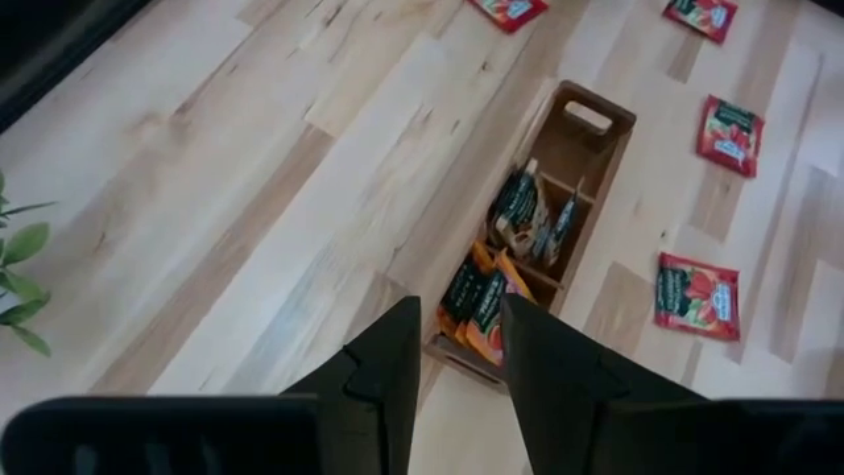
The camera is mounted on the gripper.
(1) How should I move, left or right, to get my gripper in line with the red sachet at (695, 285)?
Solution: right
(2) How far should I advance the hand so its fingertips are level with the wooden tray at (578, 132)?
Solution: 29.9 centimetres
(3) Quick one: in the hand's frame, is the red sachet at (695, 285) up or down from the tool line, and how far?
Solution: 10.8 centimetres down
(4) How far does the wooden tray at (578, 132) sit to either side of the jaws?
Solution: 12.7 centimetres to the right
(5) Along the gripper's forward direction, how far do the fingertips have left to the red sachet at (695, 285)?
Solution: 24.0 centimetres
